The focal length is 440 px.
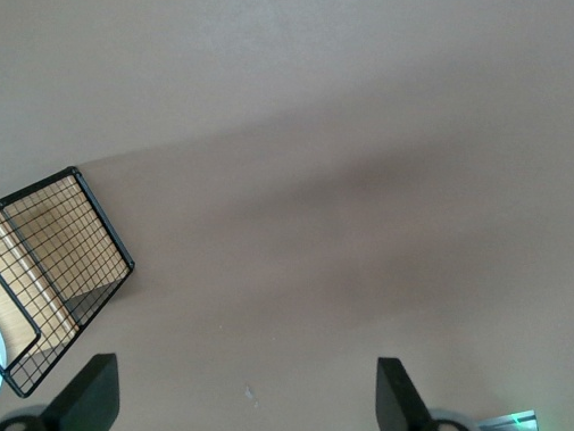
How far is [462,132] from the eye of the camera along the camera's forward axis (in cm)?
51.3

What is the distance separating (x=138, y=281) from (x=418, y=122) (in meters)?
0.42

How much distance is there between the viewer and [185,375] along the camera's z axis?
66.5 cm

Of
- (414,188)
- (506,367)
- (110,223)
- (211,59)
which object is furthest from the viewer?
(506,367)

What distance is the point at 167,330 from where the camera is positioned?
0.64 m

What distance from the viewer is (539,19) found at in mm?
467

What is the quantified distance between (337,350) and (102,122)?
1.442 ft

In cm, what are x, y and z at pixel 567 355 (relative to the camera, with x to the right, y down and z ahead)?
(39.1, 19.5, 61.6)

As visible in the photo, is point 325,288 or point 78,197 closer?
point 78,197

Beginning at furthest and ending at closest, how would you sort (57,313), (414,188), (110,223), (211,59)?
(110,223), (414,188), (211,59), (57,313)

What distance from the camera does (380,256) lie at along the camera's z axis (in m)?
0.57

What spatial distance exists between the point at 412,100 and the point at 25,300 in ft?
1.50

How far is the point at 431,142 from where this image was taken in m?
0.52

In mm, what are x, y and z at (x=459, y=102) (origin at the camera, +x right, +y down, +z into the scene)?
(198, -129, 502)

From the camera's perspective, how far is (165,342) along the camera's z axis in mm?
645

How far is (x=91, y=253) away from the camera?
0.53m

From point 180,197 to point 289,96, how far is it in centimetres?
18.9

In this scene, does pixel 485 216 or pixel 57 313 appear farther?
pixel 485 216

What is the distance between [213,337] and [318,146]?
0.32 meters

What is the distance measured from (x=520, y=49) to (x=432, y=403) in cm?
49.7

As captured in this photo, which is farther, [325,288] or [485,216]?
[325,288]

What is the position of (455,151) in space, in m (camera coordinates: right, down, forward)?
(0.199, -0.076, 0.522)

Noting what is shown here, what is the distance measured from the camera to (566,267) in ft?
1.86
